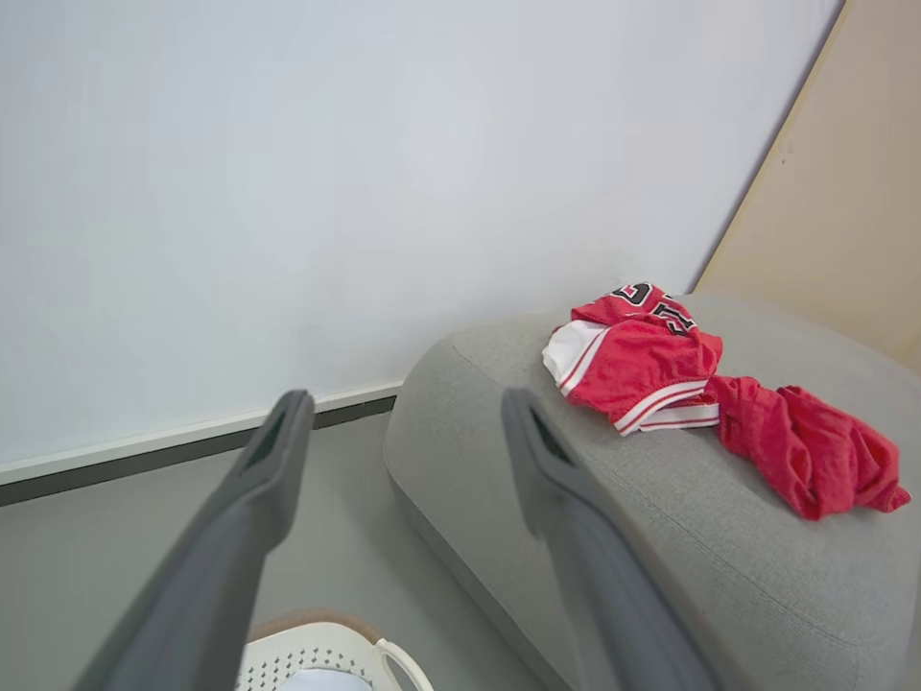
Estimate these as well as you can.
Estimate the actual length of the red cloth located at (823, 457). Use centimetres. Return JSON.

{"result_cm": 18.6}

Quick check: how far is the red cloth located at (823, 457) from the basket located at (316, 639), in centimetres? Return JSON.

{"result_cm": 50.6}

